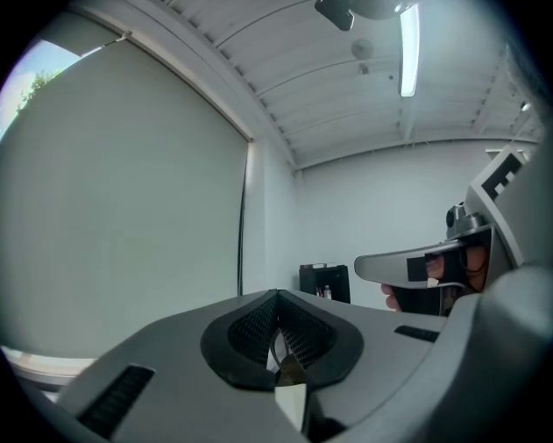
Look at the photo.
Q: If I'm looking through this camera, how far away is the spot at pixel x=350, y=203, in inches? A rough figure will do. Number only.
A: 71
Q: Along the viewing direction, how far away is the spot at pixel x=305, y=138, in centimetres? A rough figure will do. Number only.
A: 187
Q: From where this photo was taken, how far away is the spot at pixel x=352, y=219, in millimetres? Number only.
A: 1735
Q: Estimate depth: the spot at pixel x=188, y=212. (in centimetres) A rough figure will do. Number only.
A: 78
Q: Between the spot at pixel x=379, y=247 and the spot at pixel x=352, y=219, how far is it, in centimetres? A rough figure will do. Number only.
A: 54
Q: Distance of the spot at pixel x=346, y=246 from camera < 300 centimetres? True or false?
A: true
